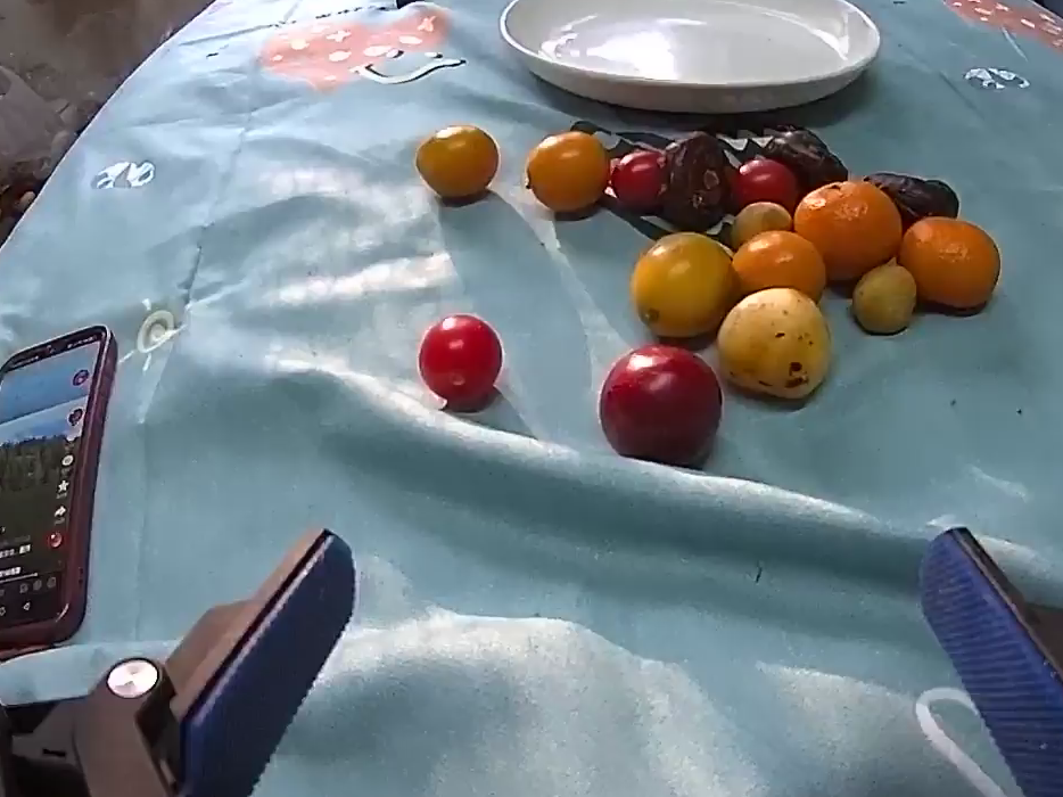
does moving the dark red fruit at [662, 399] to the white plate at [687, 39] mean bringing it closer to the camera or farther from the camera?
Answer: farther
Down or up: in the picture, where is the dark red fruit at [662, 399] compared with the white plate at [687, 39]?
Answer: down
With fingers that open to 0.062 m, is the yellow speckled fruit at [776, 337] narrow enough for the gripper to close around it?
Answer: yes
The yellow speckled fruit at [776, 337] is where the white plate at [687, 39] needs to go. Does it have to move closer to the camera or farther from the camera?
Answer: closer
